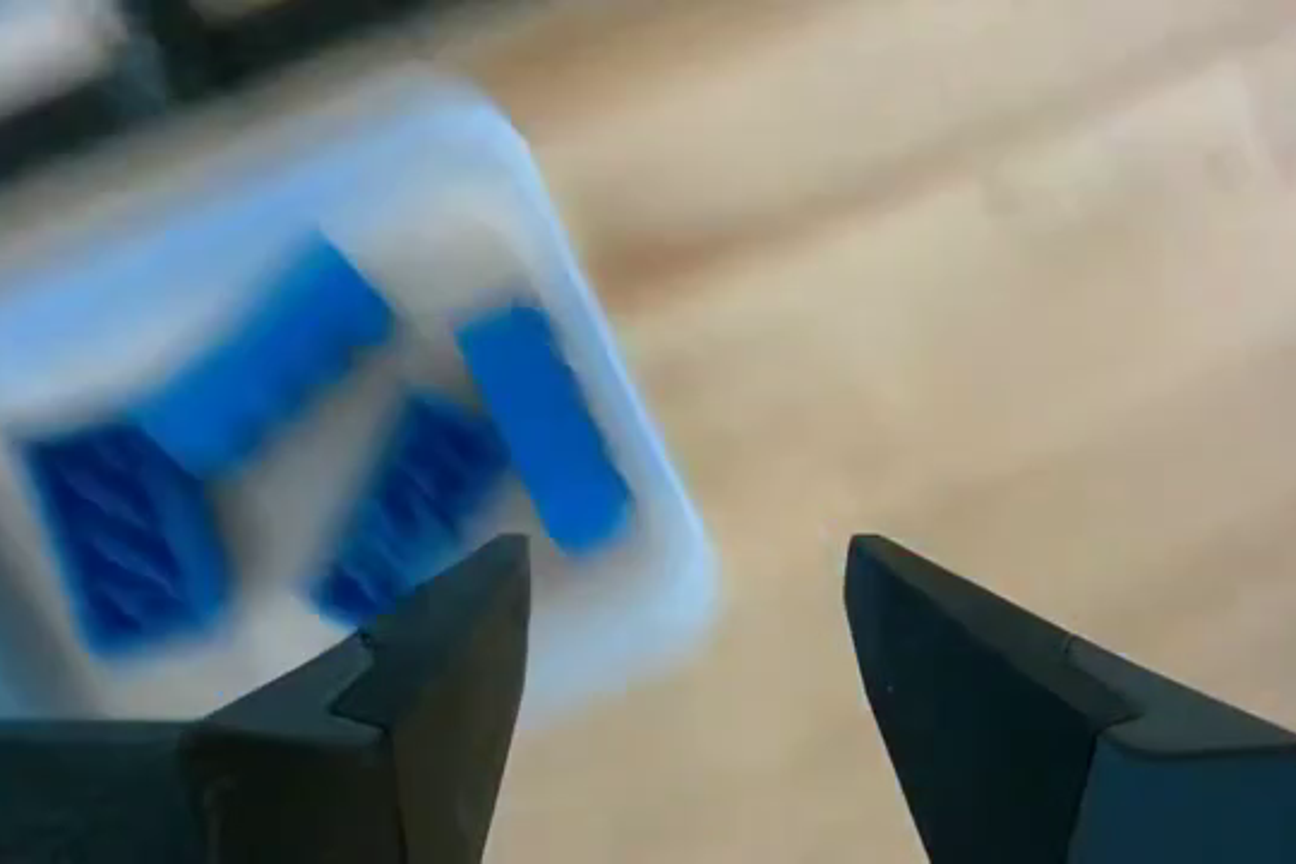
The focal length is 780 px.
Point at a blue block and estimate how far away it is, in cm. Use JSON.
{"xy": [517, 363], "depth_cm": 19.1}
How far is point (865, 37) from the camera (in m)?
0.227
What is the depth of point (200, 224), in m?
0.212
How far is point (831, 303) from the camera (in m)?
0.232
